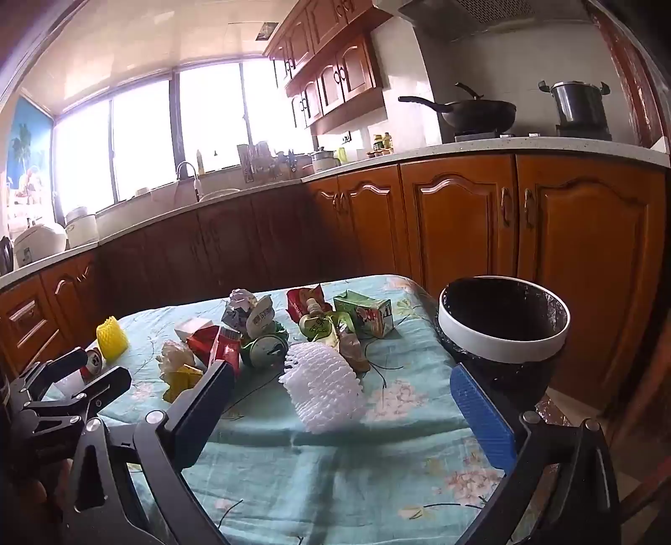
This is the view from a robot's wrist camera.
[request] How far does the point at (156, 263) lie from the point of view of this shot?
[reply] The camera is 124.5 cm from the point at (156, 263).
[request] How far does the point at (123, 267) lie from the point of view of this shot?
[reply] The camera is 112.7 cm from the point at (123, 267).
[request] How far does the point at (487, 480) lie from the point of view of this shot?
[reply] The camera is 12.9 cm from the point at (487, 480).
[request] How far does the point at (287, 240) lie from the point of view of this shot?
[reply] The camera is 165.1 cm from the point at (287, 240).
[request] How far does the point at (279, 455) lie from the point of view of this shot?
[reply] The camera is 19.4 cm from the point at (279, 455).
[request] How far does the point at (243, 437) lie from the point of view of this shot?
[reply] The camera is 21.7 cm from the point at (243, 437).
